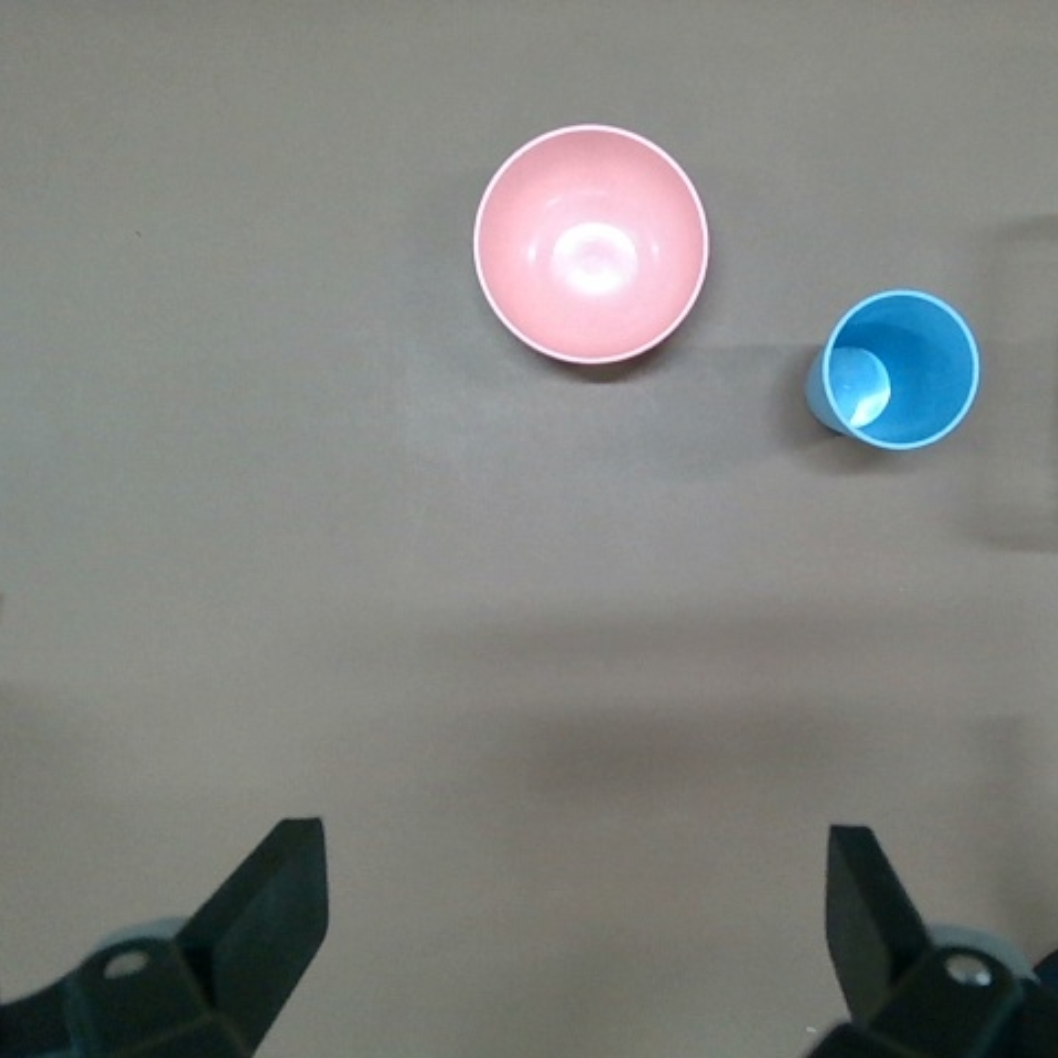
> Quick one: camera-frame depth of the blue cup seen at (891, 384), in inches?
21.4 inches, roughly.
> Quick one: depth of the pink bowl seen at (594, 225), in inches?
20.8 inches, roughly.
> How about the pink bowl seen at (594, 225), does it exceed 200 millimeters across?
No
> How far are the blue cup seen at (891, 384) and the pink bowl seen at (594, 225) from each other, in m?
Approximately 0.213 meters.
